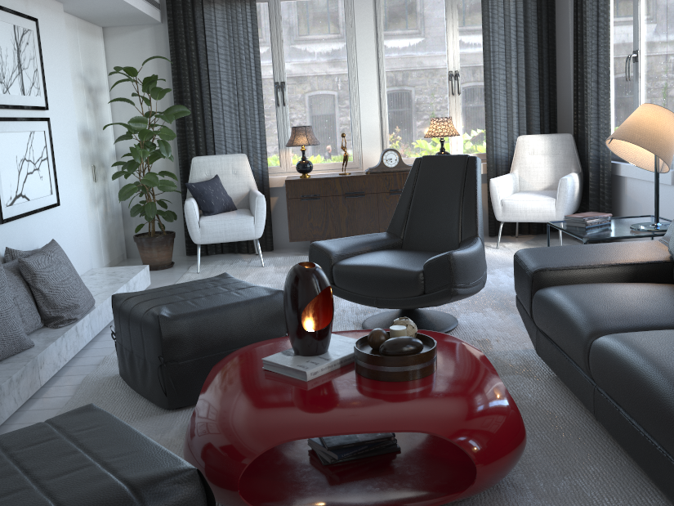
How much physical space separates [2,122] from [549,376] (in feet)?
9.38

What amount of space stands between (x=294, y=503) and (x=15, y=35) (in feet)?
10.0

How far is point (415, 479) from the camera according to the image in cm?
208

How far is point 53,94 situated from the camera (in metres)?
4.36

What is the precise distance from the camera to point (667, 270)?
114 inches

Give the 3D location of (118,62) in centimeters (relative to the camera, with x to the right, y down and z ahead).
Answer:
(-176, -154, 580)

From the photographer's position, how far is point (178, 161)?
234 inches

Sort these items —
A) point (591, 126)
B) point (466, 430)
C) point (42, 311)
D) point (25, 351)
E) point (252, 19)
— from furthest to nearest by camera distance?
point (252, 19) → point (591, 126) → point (42, 311) → point (25, 351) → point (466, 430)

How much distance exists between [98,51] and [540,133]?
3.57 metres

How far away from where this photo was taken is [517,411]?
199cm

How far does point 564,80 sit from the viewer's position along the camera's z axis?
5879 mm

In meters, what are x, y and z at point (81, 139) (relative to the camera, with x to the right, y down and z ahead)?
(-1.82, -0.81, 5.12)

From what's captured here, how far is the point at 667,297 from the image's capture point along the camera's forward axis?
252 centimetres

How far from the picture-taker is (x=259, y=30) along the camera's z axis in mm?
5789

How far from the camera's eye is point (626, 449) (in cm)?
208

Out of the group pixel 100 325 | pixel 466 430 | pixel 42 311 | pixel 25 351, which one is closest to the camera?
pixel 466 430

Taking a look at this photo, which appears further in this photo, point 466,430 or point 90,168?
point 90,168

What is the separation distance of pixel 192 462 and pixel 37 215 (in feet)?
8.51

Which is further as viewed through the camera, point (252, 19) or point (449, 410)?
point (252, 19)

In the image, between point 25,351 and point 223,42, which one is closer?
point 25,351

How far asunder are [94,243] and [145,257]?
1.26 ft

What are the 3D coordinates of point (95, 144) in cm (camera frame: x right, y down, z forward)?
(-182, -82, 544)

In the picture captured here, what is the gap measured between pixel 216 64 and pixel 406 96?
5.09ft
